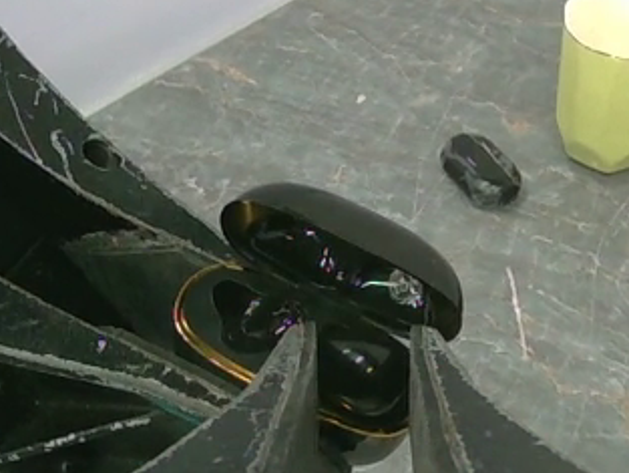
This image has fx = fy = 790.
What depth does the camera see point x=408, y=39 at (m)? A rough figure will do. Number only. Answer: 0.67
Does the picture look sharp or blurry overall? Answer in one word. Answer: Blurry
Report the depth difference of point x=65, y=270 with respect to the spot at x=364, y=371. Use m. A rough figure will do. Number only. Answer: 0.05
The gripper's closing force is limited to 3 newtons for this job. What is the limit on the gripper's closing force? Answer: The closing force is limited to 3 newtons.
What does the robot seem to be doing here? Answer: It seems to be handling an open, glossy black case with a gold rim, using its gripper.
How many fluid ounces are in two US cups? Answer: Two US cups hold 16 US fluid ounces.
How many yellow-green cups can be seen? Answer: There is one yellow-green cup, partly in view.
